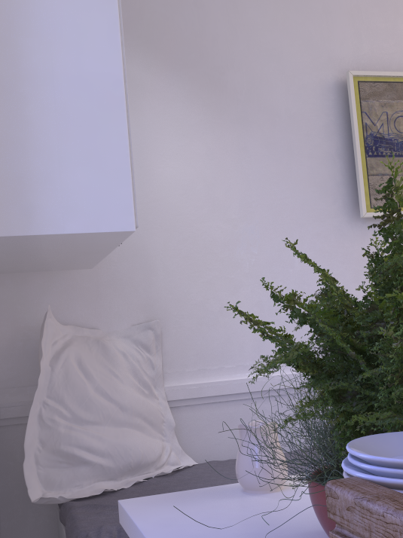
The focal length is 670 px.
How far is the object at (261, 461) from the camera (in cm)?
149.1
